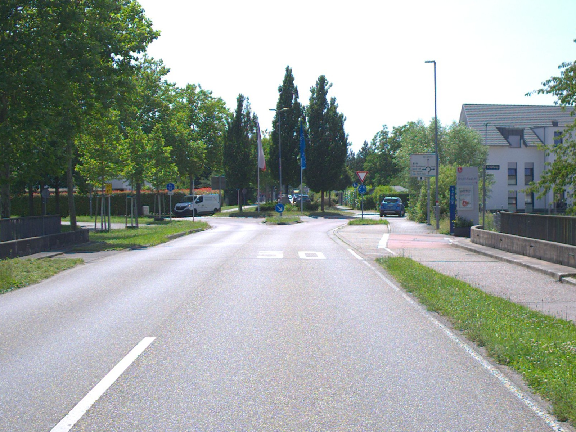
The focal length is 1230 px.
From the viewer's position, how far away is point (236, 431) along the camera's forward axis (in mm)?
7843

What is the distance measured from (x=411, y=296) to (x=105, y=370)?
28.4ft

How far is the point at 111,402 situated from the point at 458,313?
23.2 ft

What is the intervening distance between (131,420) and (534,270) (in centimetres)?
1768

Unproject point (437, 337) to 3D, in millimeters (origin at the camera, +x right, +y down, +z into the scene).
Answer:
(1572, 1264, 12932)

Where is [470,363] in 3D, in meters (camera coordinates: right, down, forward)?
(1.62, 1.30, 10.95)

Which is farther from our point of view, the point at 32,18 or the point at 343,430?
the point at 32,18

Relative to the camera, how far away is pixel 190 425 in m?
7.96

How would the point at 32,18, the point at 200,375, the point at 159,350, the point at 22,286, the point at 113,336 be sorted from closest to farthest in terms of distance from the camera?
the point at 200,375 < the point at 159,350 < the point at 113,336 < the point at 22,286 < the point at 32,18

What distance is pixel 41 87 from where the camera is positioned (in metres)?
39.6

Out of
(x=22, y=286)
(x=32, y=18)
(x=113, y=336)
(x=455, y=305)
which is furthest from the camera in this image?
(x=32, y=18)

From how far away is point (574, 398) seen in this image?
8.36 m

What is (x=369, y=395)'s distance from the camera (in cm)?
905

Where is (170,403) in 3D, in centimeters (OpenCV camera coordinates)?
(-83, 132, 878)

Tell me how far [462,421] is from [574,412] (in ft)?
2.41

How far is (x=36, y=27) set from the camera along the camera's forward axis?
4275 cm

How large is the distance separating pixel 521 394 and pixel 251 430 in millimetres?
2465

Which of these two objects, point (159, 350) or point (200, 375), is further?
point (159, 350)

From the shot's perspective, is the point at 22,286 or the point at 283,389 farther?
the point at 22,286

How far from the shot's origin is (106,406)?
8500 millimetres

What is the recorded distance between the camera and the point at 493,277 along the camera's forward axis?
76.4ft

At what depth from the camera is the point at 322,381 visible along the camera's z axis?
9865 millimetres

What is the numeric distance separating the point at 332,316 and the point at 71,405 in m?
6.77
